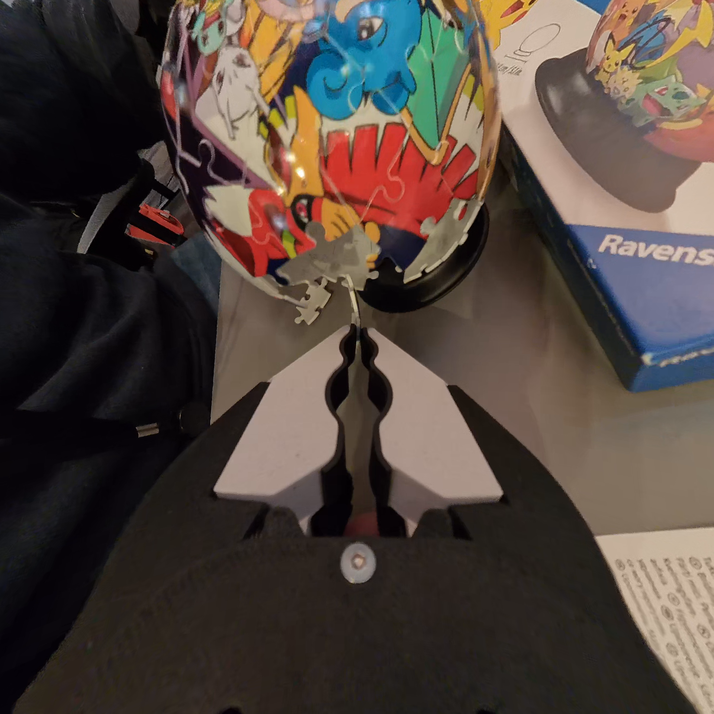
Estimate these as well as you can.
1. How far away does pixel (476, 333) sit from the point where this was shot in millimeters?
Roughly 153mm
2. Out of pixel (513, 354) and pixel (315, 413), which is closer in?
Pixel (315, 413)
3. is pixel (672, 530) closer than 60mm to the camera
Answer yes or no.
No
